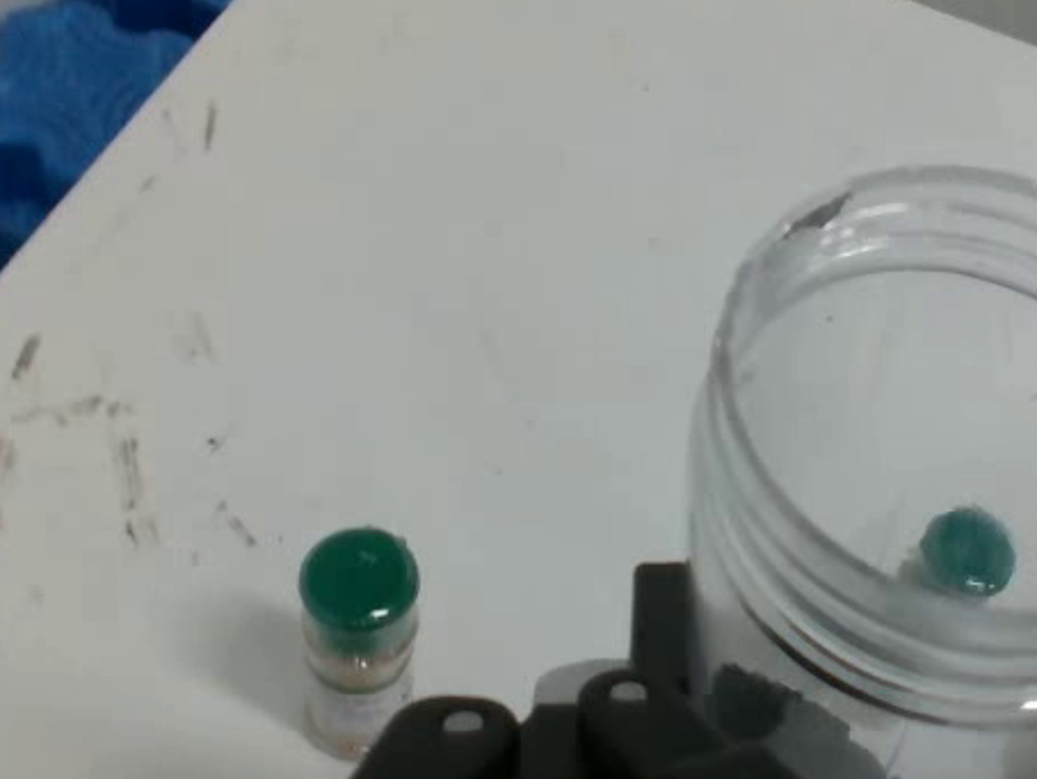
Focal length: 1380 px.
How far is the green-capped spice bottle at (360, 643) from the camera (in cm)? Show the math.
True size ≈ 3.3 cm
Endpoints: (307, 643), (412, 643)
Size in pixels = 412 - 307 = 105 px
Depth = focal length · true size / size in pixels = 1380 · 3.3 / 105 = 43.4 cm
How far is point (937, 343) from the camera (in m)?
0.182
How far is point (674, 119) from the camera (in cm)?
71.7
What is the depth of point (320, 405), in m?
0.586
